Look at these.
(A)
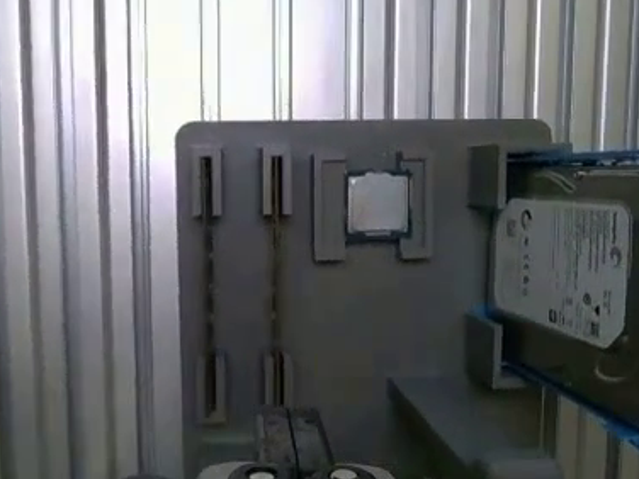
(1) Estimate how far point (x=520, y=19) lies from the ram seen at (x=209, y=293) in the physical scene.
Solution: 0.227 m
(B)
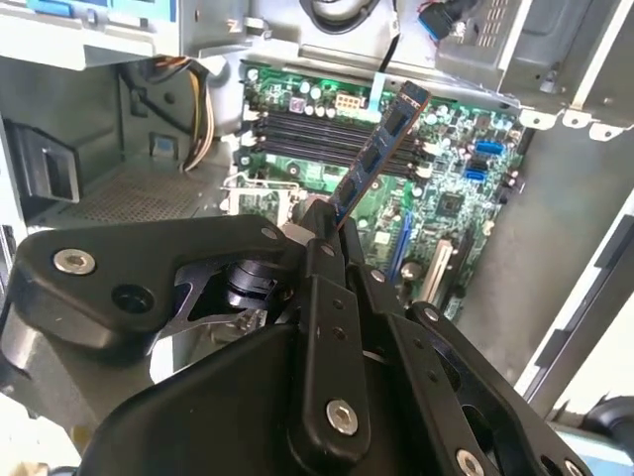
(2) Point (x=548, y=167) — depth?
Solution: 0.303 m
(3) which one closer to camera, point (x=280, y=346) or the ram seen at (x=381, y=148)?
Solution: point (x=280, y=346)
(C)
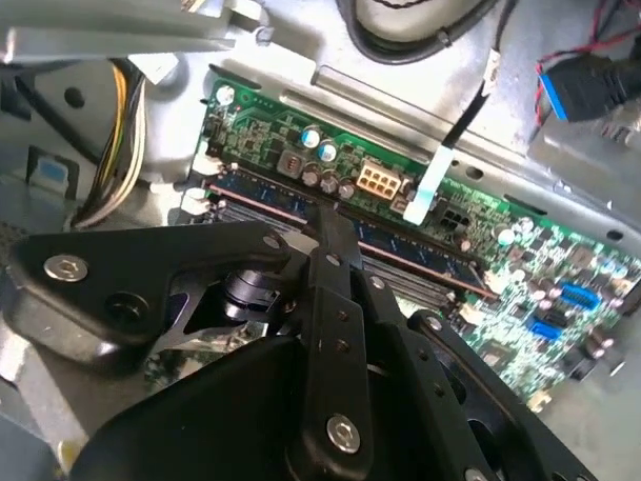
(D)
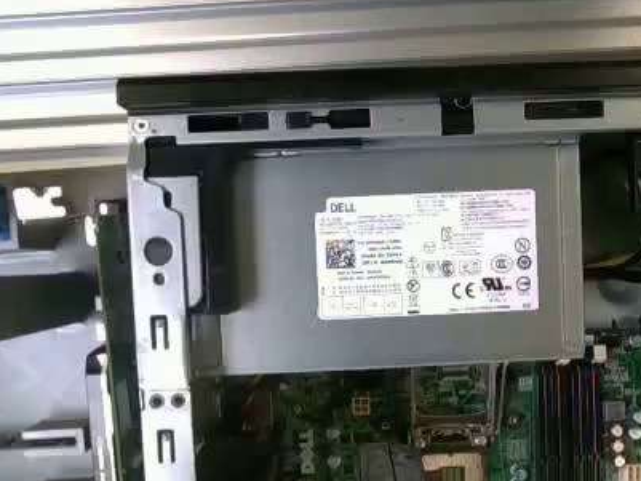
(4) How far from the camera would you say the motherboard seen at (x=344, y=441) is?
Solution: 0.360 m
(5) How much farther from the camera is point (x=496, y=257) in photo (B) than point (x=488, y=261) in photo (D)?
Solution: 0.140 m
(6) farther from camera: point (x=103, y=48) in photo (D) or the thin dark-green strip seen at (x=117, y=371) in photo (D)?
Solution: point (x=103, y=48) in photo (D)
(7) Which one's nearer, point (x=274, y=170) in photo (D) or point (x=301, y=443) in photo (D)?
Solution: point (x=274, y=170) in photo (D)
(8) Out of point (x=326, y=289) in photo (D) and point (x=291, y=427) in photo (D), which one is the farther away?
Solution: point (x=291, y=427) in photo (D)
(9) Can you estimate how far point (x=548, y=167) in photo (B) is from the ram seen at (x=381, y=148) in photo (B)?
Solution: 0.229 m
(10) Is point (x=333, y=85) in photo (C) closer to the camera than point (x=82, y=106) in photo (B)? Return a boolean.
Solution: true
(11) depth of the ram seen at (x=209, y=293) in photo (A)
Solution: 0.359 m
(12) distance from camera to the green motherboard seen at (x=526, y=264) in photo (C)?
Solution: 0.219 m
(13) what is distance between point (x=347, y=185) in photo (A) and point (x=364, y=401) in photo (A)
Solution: 0.122 m
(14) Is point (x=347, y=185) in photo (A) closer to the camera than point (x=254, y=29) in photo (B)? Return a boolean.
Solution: false
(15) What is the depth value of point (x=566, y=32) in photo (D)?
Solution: 0.376 m
